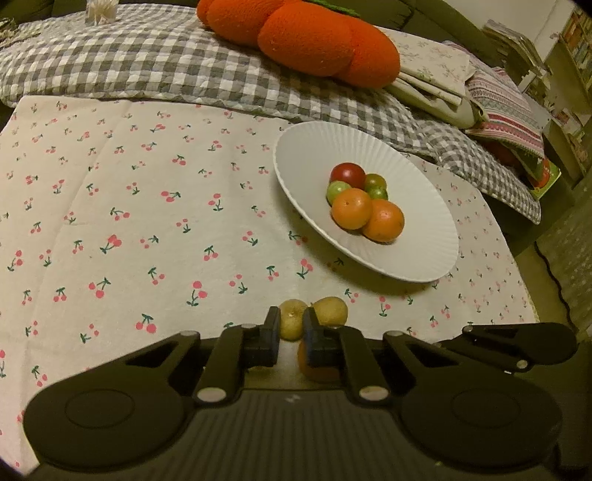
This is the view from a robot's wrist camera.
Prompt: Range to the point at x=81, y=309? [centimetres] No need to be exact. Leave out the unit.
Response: 14

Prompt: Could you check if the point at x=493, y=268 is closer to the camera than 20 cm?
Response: No

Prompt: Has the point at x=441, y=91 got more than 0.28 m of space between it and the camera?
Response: Yes

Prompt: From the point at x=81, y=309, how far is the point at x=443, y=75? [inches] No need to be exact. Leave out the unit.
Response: 29

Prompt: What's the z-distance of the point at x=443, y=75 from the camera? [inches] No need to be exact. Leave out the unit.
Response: 19

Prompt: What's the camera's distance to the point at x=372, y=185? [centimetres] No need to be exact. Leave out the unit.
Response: 28

